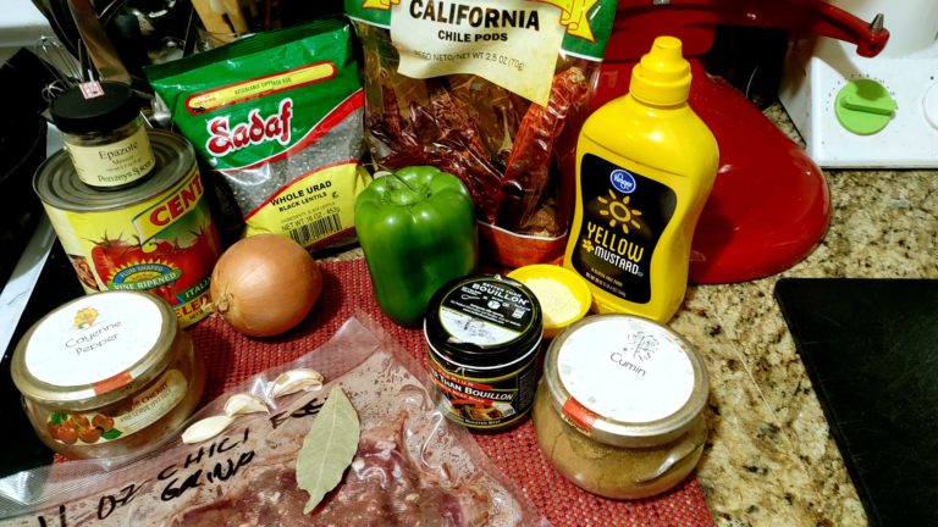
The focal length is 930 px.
**Width across the sadaf lentil bag at (277, 126), please. Answer in centimeters. Roughly is fine. Write numbers in words.**
Twelve centimetres

**How much does the yellow mustard bottle measure along its longest side? Answer in centimeters. Roughly is fine. Write numbers in words.**
Eighteen centimetres

**20 centimetres wide hole, the yellow mustard bottle pass or not
Write 1 for yes and 0 for no.**
1

